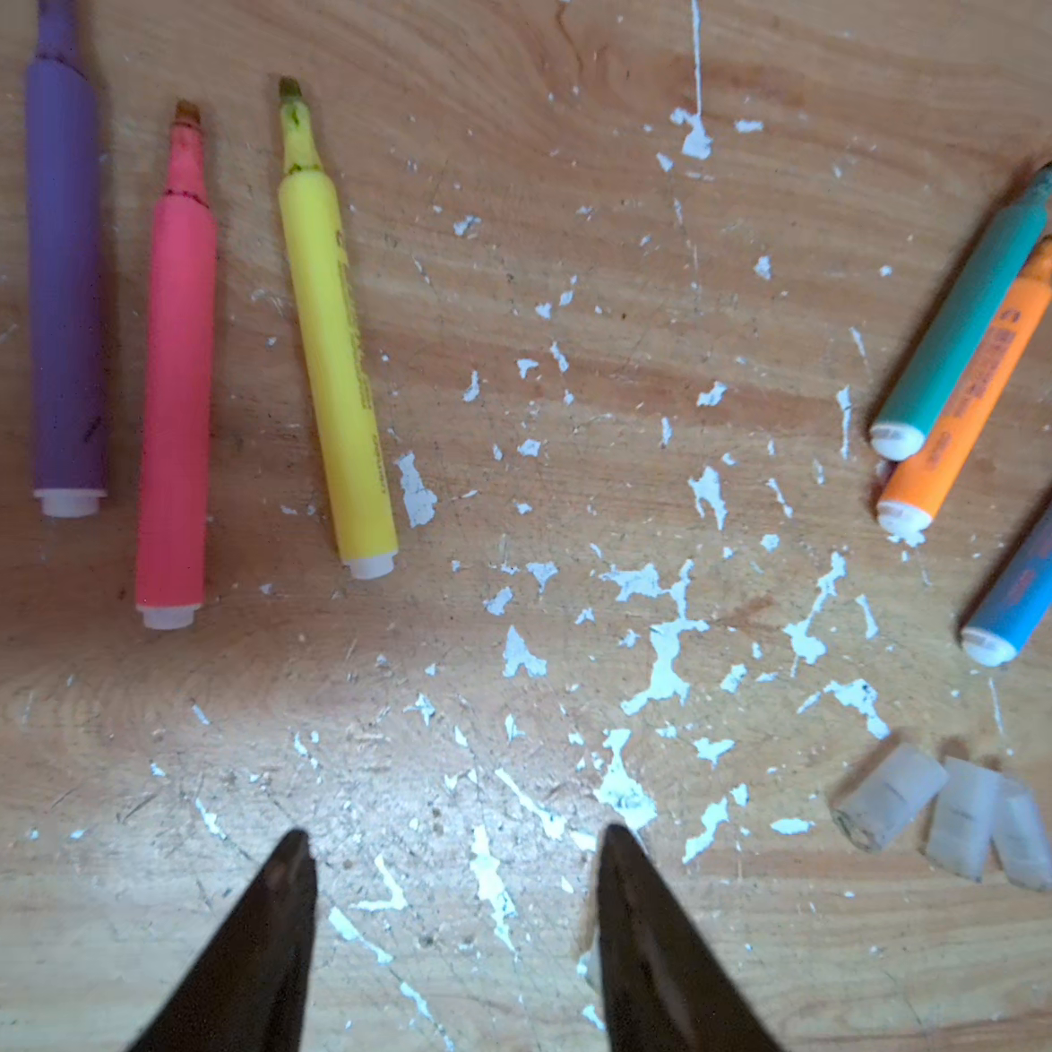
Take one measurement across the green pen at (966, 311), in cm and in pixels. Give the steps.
Real size: about 12.3 cm
Edges: (885, 457), (1050, 162)
Size in the image = sqrt((1050 - 885)^2 + (457 - 162)^2) = 338 px
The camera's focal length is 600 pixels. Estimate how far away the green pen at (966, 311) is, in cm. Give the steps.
Distance = focal length * real size / size in the image = 600 * 12.3 / 338 = 21.8 cm
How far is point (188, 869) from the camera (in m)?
0.16
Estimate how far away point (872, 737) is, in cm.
21.2
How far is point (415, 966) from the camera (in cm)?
17.5
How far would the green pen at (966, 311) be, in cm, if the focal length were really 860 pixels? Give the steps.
Distance = focal length * real size / size in the image = 860 * 12.3 / 338 = 31.3 cm
